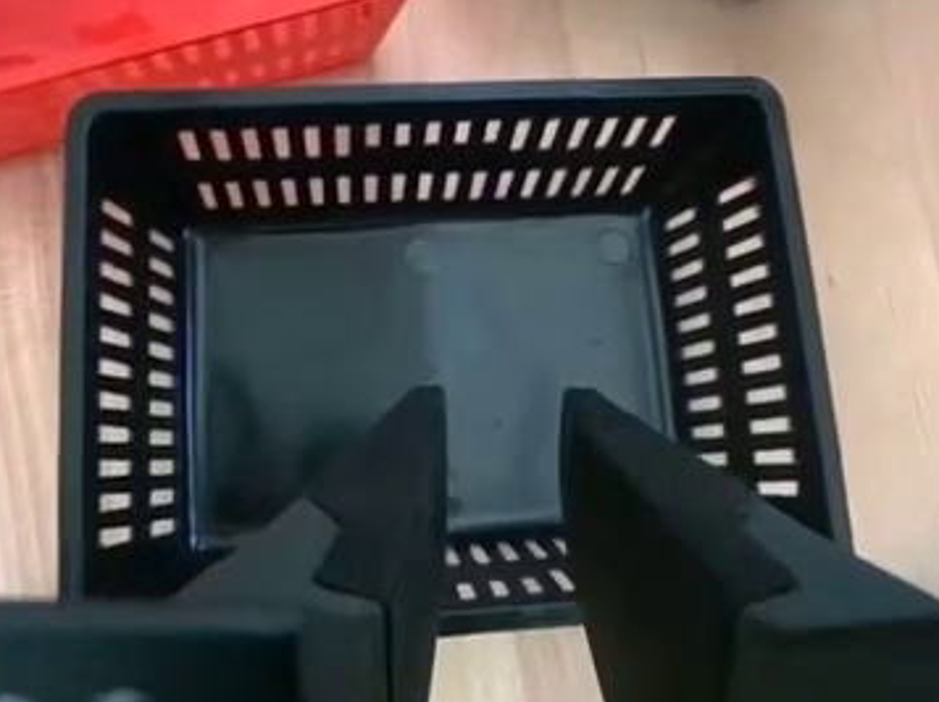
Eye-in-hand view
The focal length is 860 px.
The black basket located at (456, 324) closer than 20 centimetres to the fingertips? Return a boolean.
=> True
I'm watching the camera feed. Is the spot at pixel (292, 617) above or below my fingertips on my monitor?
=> Below
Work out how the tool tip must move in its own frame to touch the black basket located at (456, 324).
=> 0.3 centimetres to the left; 3.1 centimetres down; 11.7 centimetres forward
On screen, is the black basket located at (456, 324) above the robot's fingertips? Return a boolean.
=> True
